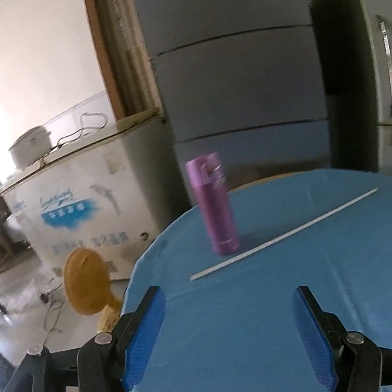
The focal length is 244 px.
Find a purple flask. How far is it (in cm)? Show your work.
Position in the image: (213, 205)
Edge pixels: (199, 209), (229, 201)
Span in the image = sqrt((229 - 199)**2 + (209 - 201)**2) = 31 px
Real span ~ 6.0 cm
Distance from the camera = focal length * real span / span in the image = 244 * 6.0 / 31 = 47.2 cm
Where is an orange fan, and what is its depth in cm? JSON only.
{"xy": [84, 285], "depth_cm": 96.3}
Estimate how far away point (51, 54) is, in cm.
110.8
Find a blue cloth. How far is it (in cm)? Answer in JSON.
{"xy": [367, 312], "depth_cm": 33.0}
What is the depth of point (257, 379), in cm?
29.1
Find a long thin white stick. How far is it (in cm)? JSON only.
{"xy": [283, 236], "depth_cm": 53.4}
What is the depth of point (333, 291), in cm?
38.5
